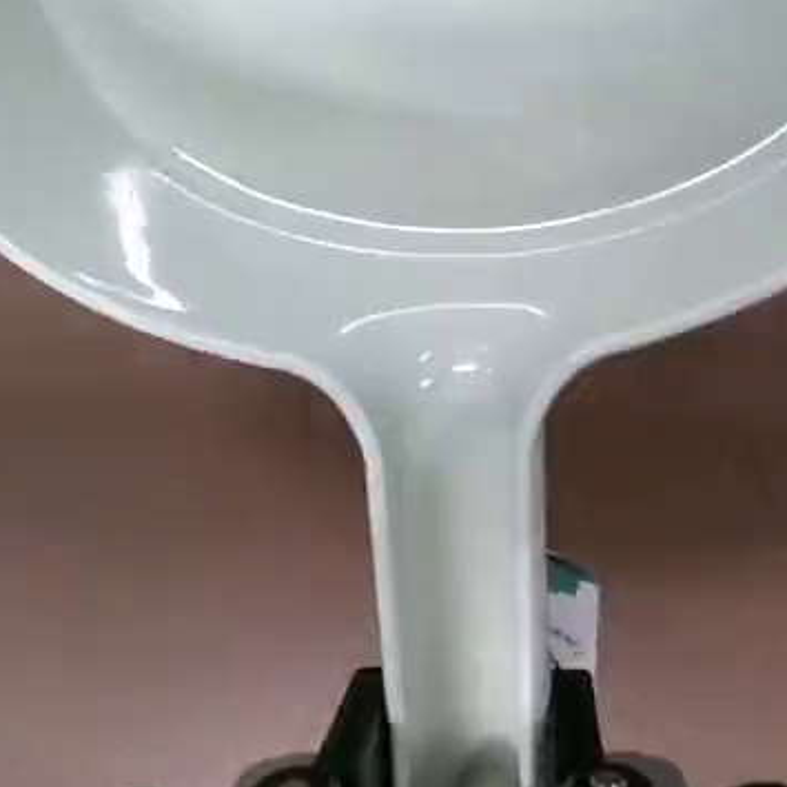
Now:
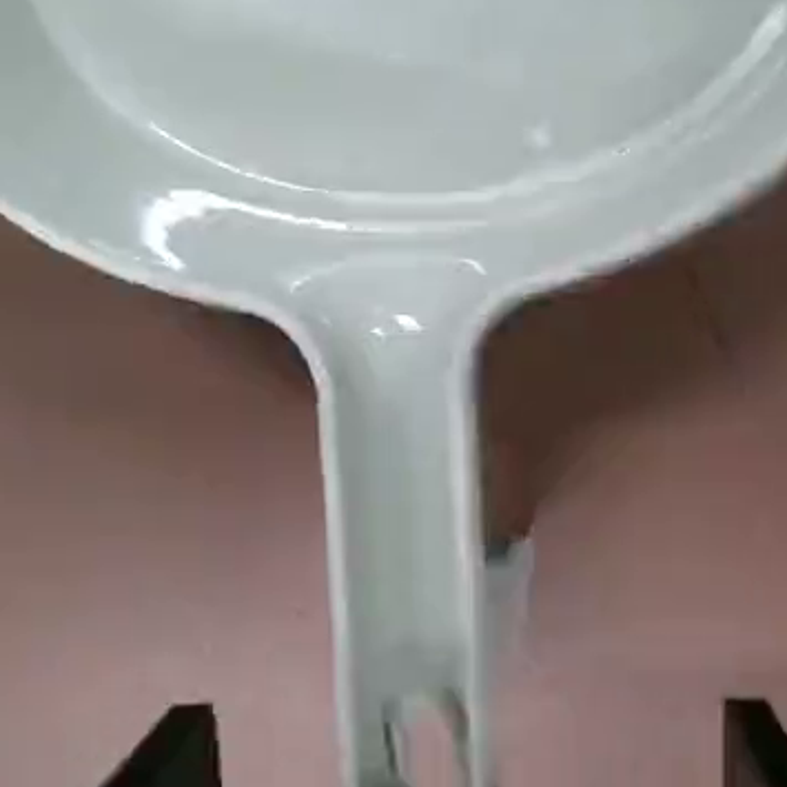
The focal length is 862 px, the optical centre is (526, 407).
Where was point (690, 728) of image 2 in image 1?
out of view
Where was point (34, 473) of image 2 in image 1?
[191, 595]
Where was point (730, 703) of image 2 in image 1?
on the gripper
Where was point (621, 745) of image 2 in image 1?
out of view
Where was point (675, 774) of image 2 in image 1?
out of view
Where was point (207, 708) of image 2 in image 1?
on the gripper
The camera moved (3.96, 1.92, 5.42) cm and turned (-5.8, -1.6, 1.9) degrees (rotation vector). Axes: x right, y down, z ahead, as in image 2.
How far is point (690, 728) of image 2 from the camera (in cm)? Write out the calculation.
In image 1: out of view, so can't triangulate
Depth: about 26.4 cm
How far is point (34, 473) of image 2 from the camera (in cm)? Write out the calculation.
In image 1: (191, 595)
Lens distortion: small
Corrected for the turn = (191, 595) rotated by (5.8, 1.6, -1.9) degrees = (229, 514)
Parallax in x = 229 - 34 = 195 px
Pixels from centre = 229 - 526 = -297 px
Depth = (focal length * move right - pixels from centre * move ahead) / parallax = (862 * 3.96 - (-297) * 5.42) / 195 = (3413.52 - (-1609.74)) / 195 = 5023.26 / 195 = 25.8 cm
